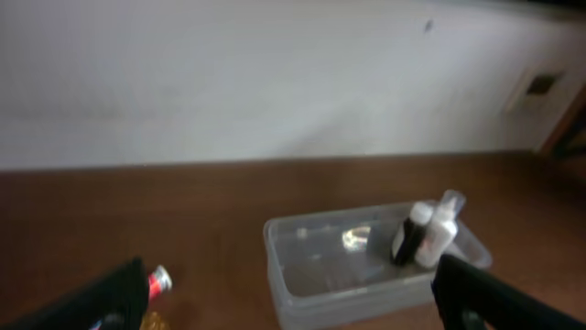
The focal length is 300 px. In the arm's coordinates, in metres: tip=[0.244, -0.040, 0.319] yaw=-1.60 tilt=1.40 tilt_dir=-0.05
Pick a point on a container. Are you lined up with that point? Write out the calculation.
Container: pixel (366, 294)
Going straight down, the gripper lands: below the picture
Offset right in the picture: about 0.123 m
Offset up in the picture: about 0.142 m
Picture right, in the arm's axes = (cos(yaw), sin(yaw)) = (cos(-1.60), sin(-1.60)) = (-0.029, -1.000)
Picture up, in the arm's axes = (-sin(yaw), cos(yaw)) = (1.000, -0.029)
Move = offset right * picture right + offset up * picture up = 0.123 * (-0.029, -1.000) + 0.142 * (1.000, -0.029) = (0.138, -0.127) m
Goal = tip + move = (0.244, -0.040) + (0.138, -0.127) = (0.382, -0.167) m
Distance to move = sqrt(0.138^2 + (-0.127)^2) = 0.188 m
Lined up (within 0.02 m)? 0.188 >= 0.02, so no
